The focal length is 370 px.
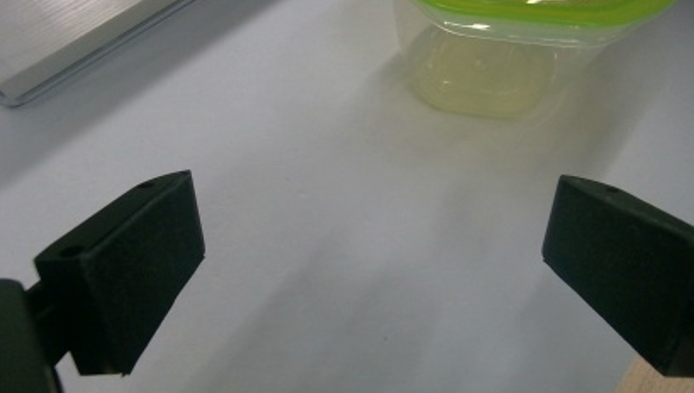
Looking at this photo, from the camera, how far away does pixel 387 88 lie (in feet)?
0.578

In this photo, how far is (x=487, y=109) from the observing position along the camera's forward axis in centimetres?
16.7

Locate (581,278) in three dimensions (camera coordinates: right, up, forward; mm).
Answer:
(51, -18, 79)

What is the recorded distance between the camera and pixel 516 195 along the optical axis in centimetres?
14.4

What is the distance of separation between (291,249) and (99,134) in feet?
0.372

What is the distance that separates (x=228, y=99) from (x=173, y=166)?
43mm

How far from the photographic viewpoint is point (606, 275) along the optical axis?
7.2 cm

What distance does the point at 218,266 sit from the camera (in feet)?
0.451

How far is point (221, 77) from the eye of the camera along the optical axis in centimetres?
18.7

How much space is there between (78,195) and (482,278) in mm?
168

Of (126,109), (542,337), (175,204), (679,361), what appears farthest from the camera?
(126,109)

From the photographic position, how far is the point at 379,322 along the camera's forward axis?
0.124 m

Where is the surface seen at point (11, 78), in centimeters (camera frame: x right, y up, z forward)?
(-16.1, 5.6, 17.6)

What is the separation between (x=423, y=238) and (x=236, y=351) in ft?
0.251

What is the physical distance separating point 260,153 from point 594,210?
0.126 meters

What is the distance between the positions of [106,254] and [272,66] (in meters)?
0.148

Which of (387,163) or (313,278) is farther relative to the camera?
(387,163)

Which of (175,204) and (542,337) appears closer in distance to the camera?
(175,204)

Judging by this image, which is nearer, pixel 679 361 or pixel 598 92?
pixel 679 361

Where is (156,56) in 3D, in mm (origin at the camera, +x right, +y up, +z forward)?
(-103, 76, 198)

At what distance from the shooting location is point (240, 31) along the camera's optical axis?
0.205 metres

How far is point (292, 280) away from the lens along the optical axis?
0.437ft

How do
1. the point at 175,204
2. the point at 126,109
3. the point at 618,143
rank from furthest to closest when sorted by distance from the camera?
the point at 126,109
the point at 618,143
the point at 175,204
